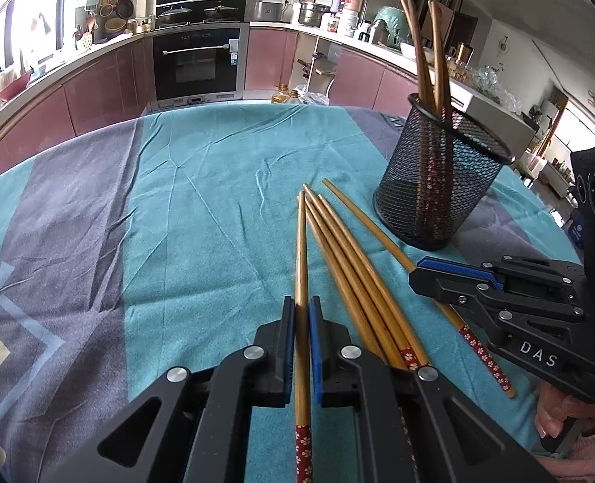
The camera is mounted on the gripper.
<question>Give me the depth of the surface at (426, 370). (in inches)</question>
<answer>around 2.6 in</answer>
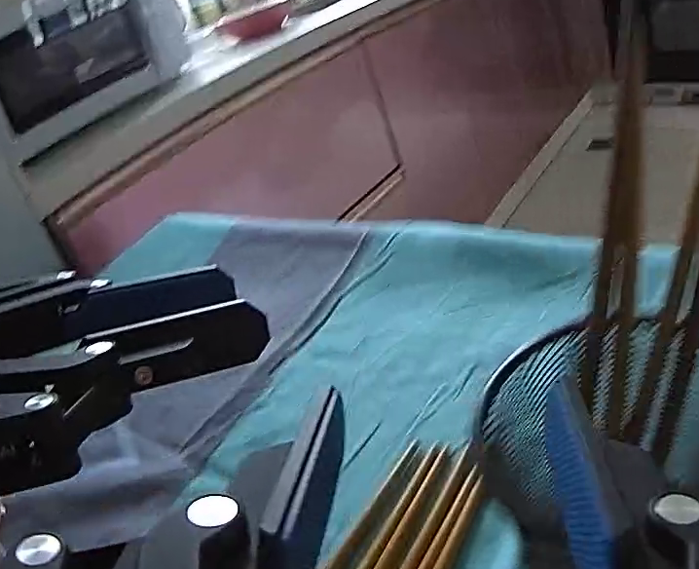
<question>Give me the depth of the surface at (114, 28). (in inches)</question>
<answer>around 35.8 in</answer>
